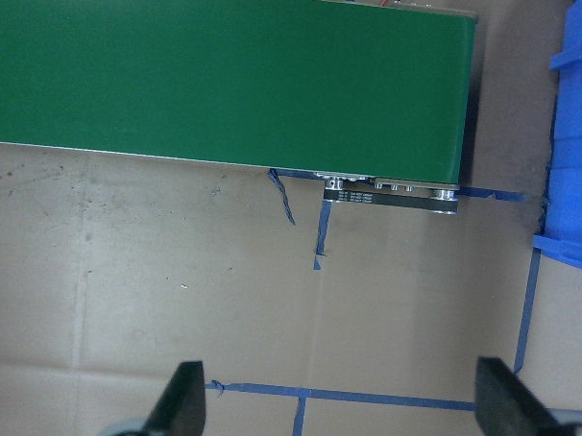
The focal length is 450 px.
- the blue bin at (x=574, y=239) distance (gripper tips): 37 cm
